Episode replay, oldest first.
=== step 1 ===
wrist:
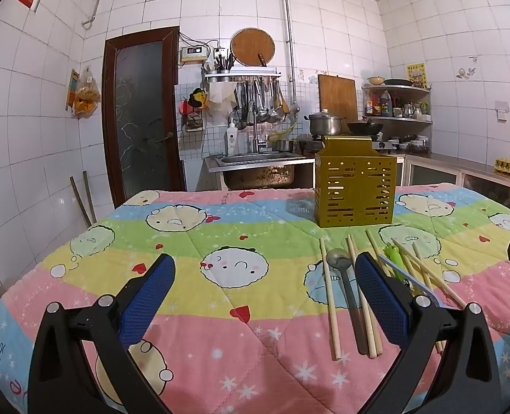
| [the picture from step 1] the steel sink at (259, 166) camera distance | 115.7 cm |
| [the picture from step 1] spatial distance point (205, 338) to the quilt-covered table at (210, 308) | 4.1 cm |
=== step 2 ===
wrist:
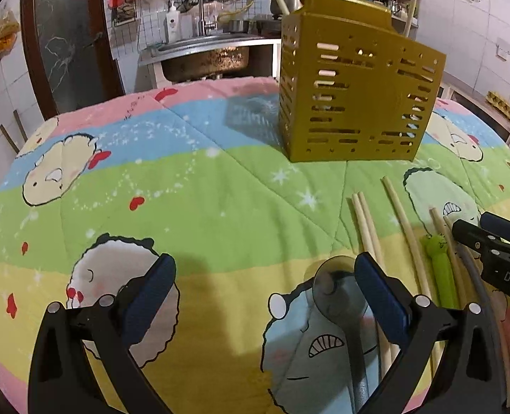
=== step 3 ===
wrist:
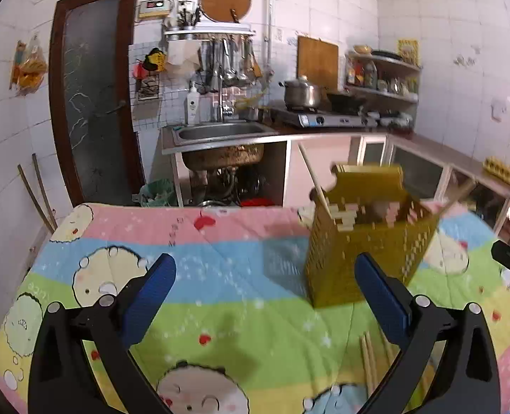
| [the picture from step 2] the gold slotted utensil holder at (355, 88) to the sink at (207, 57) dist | 91.1 cm |
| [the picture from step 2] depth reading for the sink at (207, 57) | 78.9 cm |
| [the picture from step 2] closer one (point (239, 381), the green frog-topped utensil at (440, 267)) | point (239, 381) |
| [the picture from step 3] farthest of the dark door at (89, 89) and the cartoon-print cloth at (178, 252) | the dark door |
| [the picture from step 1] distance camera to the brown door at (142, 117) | 142.1 cm |
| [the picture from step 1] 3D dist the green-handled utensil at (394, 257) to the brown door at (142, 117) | 174.9 cm |
